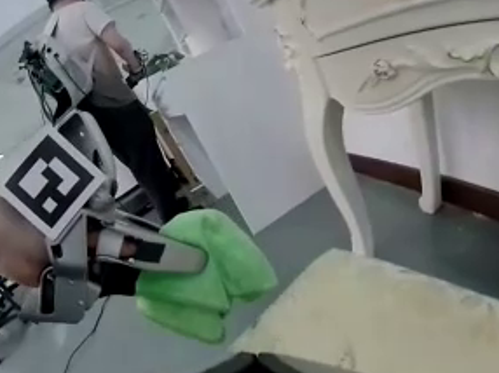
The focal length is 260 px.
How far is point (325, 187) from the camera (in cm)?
126.8
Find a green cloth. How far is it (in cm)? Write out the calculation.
Position in the image: (187, 304)
Edges: (156, 321), (243, 231)
Span in pixels = sqrt((243 - 156)^2 + (321 - 231)^2) = 125 px
Physical span: about 13.6 cm
Distance = focal length * physical span / span in pixels = 260 * 13.6 / 125 = 28.3 cm
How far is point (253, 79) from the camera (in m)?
0.973
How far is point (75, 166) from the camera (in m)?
0.173
